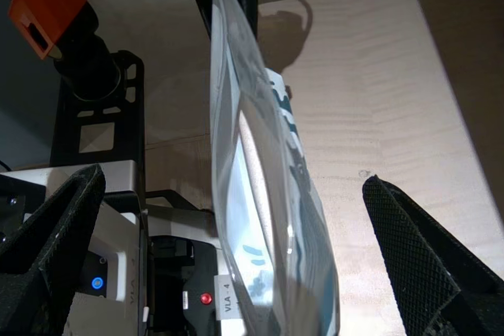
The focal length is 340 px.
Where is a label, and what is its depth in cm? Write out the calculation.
Position in the image: (227, 300)
Edges: (225, 274), (229, 319)
Size in the image = sqrt((229 - 225)**2 + (319 - 274)**2) = 45 px
Physical size ~ 9.9 cm
Depth = focal length * physical size / size in the image = 340 * 9.9 / 45 = 74.8 cm
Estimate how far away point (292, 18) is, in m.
0.401
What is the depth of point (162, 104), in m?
1.318
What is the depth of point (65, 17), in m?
0.437
